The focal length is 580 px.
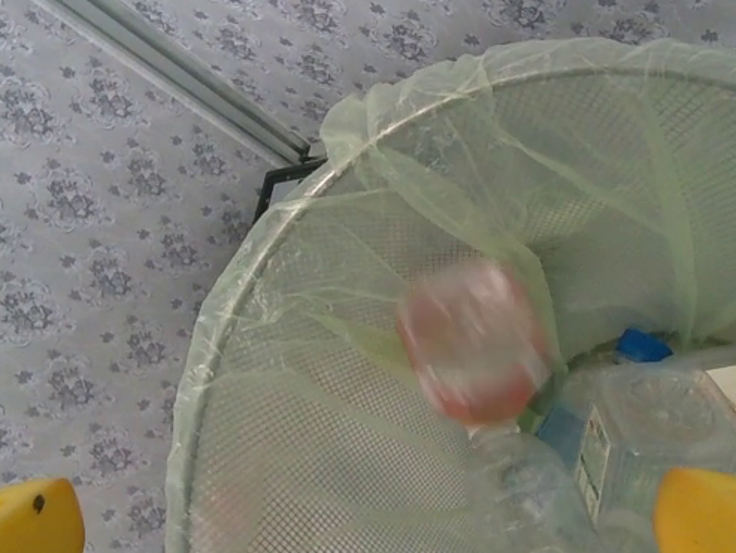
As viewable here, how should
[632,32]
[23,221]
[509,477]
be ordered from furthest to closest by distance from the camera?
[23,221] → [632,32] → [509,477]

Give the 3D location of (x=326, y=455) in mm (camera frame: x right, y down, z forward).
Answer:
(-21, 88, 288)

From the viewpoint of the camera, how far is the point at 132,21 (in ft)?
1.93

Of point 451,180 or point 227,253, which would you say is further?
point 227,253

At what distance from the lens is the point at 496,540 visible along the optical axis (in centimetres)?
36.2

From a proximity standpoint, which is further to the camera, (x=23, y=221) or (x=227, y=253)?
(x=227, y=253)

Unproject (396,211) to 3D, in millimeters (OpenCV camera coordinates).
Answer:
(12, -28, 254)

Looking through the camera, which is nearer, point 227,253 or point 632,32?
point 632,32

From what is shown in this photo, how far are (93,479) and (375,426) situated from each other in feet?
1.34

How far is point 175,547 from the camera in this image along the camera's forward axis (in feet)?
0.72

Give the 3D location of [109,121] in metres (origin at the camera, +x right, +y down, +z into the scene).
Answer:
(-0.267, -0.160, 0.599)

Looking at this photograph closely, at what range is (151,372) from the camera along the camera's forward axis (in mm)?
637

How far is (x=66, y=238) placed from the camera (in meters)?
0.57

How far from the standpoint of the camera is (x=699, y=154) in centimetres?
19.1

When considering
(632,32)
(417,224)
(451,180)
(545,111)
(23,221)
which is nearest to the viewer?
(545,111)

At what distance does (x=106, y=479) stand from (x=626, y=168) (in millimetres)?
584

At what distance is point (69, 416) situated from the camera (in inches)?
22.33

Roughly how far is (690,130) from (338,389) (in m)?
0.19

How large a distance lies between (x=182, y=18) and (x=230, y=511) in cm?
51.0

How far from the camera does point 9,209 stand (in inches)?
20.73

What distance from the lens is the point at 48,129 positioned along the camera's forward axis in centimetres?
55.2

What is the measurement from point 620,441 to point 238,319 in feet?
0.61

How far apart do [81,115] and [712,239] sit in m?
0.56
